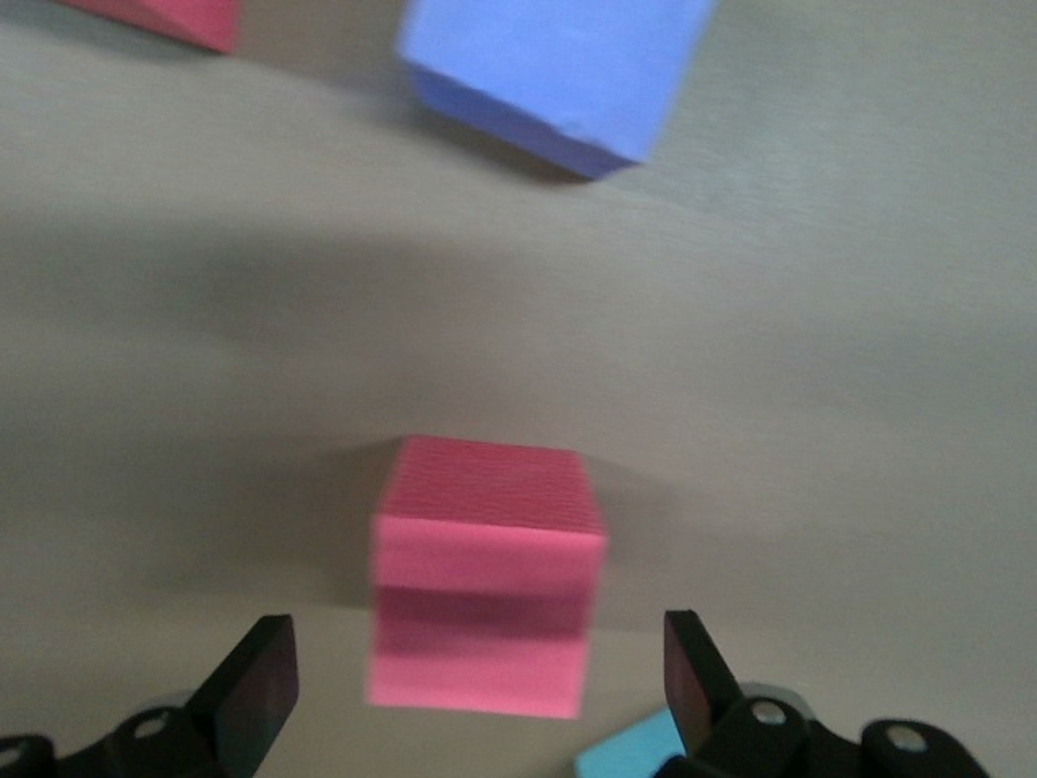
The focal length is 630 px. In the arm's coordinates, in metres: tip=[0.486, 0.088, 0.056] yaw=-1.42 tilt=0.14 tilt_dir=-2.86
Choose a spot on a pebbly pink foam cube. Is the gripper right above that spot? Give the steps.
Pebbly pink foam cube: pixel (491, 538)
Going straight down, the gripper lands at: (481, 617)
Error right in the picture ≈ 0.003 m
Error up in the picture ≈ 0.022 m
Picture right, in the arm's axes = (cos(yaw), sin(yaw)) = (cos(-1.42), sin(-1.42)) = (0.150, -0.989)
Picture up, in the arm's axes = (-sin(yaw), cos(yaw)) = (0.989, 0.150)
Move = error right × picture right + error up × picture up = 0.003 × (0.150, -0.989) + 0.022 × (0.989, 0.150) = (0.022, 0.000) m
Target = tip + move = (0.486, 0.088) + (0.022, 0.000) = (0.508, 0.088) m
Distance to move = √(0.022² + 0.000²) = 0.022 m
Lined up (within 0.02 m)? 0.022 ≥ 0.02, so no
